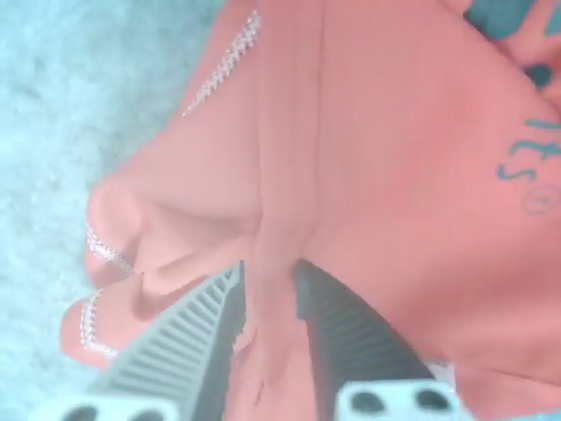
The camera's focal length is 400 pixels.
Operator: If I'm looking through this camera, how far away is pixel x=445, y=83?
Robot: 5.0 inches
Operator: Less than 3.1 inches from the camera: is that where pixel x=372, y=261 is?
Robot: No
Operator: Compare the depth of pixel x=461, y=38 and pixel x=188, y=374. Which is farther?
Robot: Pixel x=461, y=38
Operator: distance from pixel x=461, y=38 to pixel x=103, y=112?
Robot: 4.6 inches
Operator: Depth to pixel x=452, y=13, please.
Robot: 4.7 inches
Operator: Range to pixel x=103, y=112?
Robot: 5.3 inches
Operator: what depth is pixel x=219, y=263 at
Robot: 5.4 inches
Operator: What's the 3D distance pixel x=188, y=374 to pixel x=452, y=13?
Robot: 4.9 inches
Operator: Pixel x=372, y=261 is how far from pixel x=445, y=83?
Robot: 2.6 inches
